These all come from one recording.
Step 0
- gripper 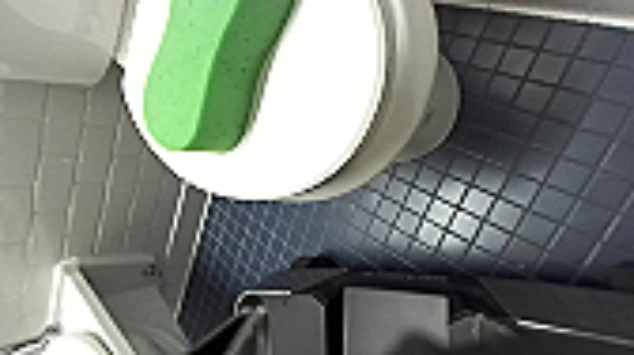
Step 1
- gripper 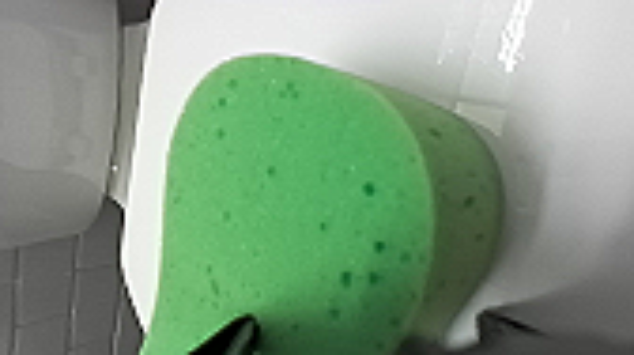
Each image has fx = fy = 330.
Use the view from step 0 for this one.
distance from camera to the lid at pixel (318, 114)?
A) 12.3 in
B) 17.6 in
A) 12.3 in
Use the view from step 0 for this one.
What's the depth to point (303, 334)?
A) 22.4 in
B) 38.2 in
A) 22.4 in
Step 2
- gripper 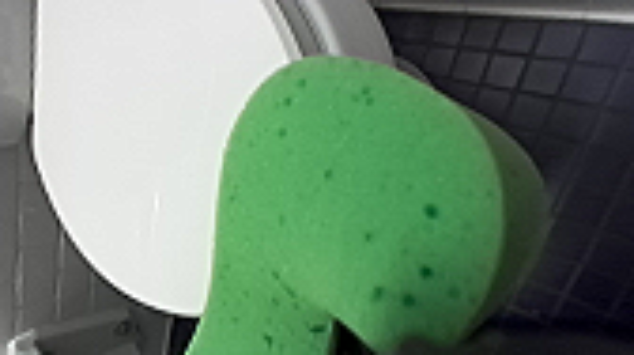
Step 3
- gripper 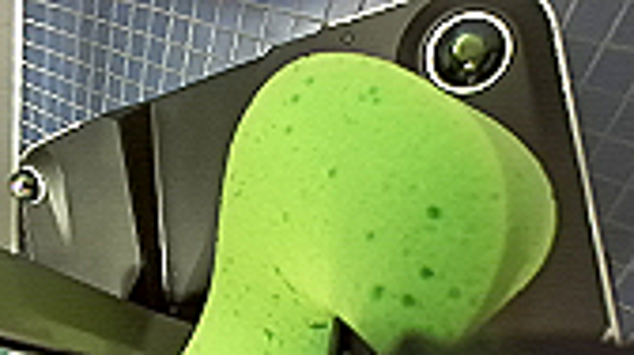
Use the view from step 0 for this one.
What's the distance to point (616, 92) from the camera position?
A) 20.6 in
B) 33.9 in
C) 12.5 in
A) 20.6 in
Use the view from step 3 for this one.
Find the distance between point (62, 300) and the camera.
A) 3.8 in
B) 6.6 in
B) 6.6 in
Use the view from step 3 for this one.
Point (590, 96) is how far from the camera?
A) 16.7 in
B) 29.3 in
A) 16.7 in
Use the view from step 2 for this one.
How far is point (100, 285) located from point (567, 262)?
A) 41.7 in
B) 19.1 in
A) 41.7 in
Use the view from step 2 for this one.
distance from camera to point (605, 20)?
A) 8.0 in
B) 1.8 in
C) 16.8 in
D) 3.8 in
C) 16.8 in
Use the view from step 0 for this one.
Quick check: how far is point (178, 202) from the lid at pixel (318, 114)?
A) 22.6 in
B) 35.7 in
B) 35.7 in
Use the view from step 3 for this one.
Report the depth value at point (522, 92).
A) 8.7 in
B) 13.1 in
A) 8.7 in
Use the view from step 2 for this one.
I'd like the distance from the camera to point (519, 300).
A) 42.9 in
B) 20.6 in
B) 20.6 in
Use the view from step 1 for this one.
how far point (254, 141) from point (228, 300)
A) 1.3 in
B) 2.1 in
B) 2.1 in
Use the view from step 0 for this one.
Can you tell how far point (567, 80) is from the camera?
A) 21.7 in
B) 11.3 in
A) 21.7 in
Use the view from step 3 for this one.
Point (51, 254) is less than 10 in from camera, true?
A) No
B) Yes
A) No
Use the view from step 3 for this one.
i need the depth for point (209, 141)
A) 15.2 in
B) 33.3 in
A) 15.2 in
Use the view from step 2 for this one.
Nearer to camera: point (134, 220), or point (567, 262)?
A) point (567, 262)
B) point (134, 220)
B) point (134, 220)
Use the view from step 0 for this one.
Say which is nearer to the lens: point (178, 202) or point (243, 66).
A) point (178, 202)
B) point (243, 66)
B) point (243, 66)
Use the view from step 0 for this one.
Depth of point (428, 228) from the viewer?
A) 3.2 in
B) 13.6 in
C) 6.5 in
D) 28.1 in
D) 28.1 in
